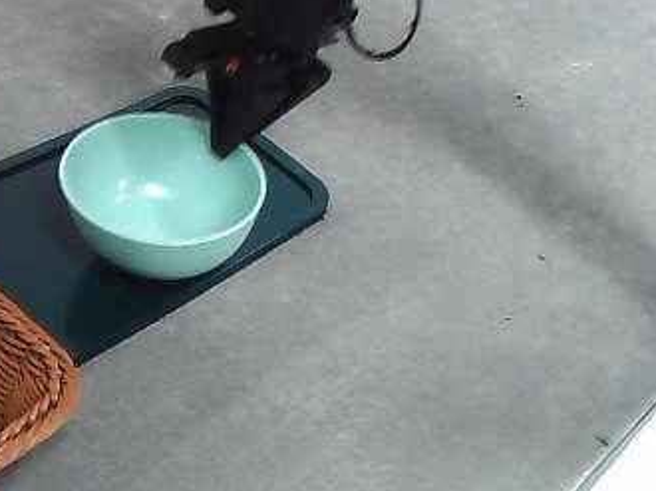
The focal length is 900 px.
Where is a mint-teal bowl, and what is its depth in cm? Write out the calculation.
Pixel: (165, 207)
Endpoints: (72, 141), (242, 241)
Size in the image = sqrt((242 - 72)^2 + (241 - 141)^2) = 197 px
Actual size ≈ 12.4 cm
Depth = focal length * actual size / size in the image = 900 * 12.4 / 197 = 56.6 cm
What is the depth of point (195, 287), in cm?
57.7
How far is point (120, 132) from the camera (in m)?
0.58
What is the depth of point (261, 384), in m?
0.54
